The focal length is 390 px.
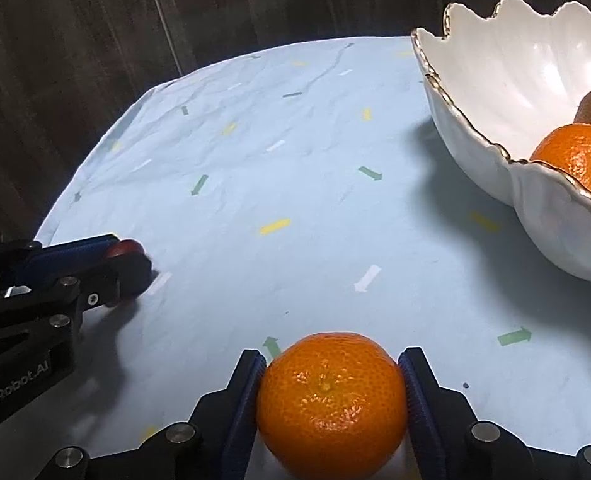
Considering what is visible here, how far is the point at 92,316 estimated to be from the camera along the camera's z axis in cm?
17.2

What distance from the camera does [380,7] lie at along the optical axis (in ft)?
1.668

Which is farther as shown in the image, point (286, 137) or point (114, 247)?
point (286, 137)

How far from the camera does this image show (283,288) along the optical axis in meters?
0.163

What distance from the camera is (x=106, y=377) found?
0.483 feet

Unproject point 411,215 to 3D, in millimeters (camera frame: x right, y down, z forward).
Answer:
(55, -12, 179)

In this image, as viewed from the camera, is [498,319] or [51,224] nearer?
[498,319]

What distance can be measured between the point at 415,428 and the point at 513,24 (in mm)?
264

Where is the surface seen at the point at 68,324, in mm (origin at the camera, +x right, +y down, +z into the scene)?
(-74, 26, 109)

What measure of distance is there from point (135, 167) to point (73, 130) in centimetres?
24.8

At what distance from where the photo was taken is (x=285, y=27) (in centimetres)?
47.1

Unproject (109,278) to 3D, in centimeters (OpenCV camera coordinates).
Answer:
(-7.9, 1.5, 15.1)

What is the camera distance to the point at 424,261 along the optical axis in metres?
0.159

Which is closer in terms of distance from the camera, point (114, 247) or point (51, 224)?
point (114, 247)

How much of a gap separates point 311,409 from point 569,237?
0.283ft

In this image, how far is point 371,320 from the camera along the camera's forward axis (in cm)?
14.5

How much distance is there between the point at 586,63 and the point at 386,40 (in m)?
0.198

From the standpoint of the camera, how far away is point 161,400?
0.136 m

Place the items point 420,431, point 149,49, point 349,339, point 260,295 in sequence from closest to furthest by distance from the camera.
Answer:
1. point 420,431
2. point 349,339
3. point 260,295
4. point 149,49

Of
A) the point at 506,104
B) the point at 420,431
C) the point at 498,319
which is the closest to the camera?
the point at 420,431

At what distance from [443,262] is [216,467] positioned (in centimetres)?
12.4

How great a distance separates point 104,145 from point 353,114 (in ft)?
0.658

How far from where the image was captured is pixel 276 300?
0.160 meters
